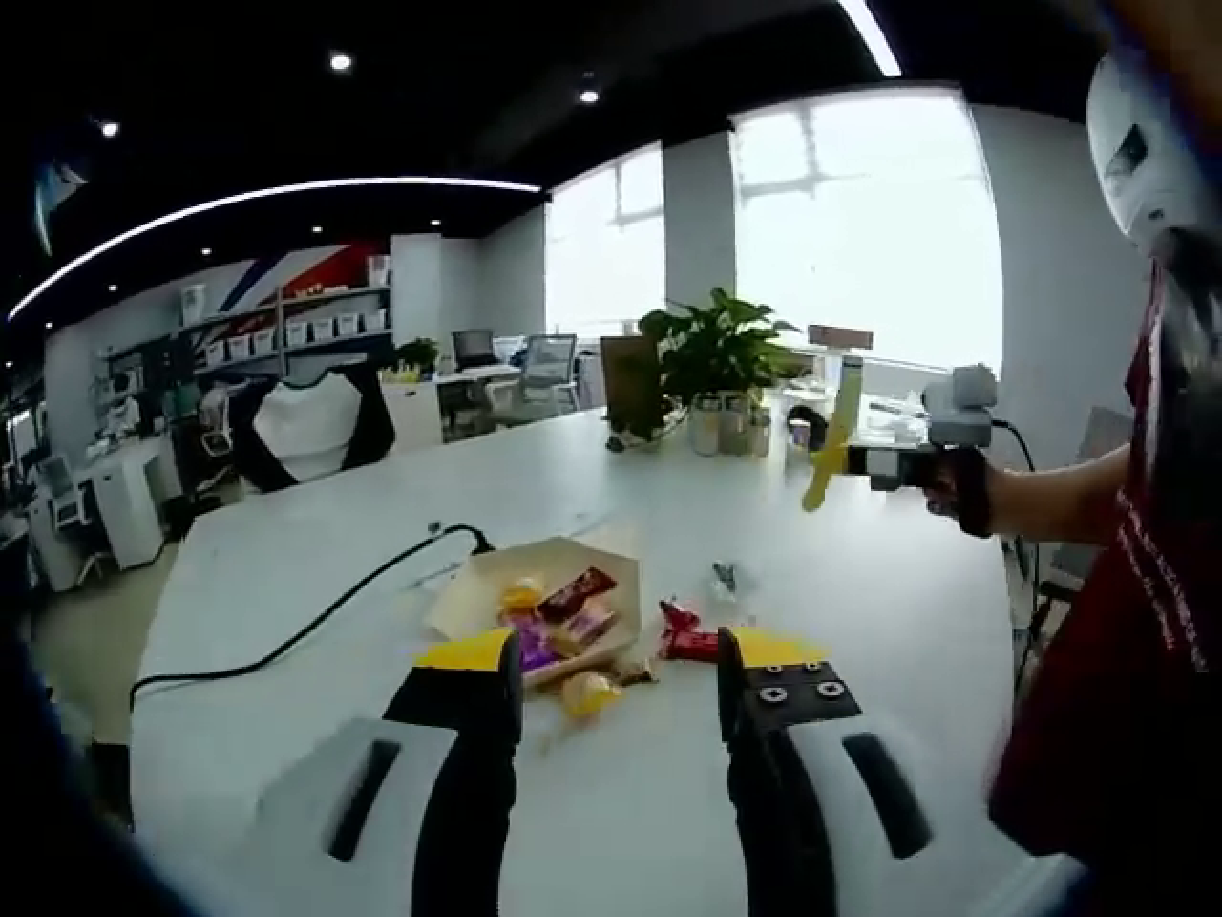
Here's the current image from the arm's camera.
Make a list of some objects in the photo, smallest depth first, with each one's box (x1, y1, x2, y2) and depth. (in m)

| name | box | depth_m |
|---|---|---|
| yellow wrapped candy | [561, 672, 622, 720] | 0.252 |
| purple wrapped candy | [517, 625, 561, 672] | 0.303 |
| beige paper tray | [428, 529, 642, 688] | 0.368 |
| black white office chair | [229, 363, 395, 493] | 0.737 |
| green potted plant | [640, 288, 798, 407] | 0.830 |
| glass jar | [720, 394, 750, 455] | 0.831 |
| glass jar | [687, 395, 722, 457] | 0.840 |
| green potted plant | [395, 336, 439, 378] | 2.759 |
| gray mesh office chair | [485, 334, 580, 426] | 2.770 |
| white storage bin | [284, 319, 309, 348] | 3.192 |

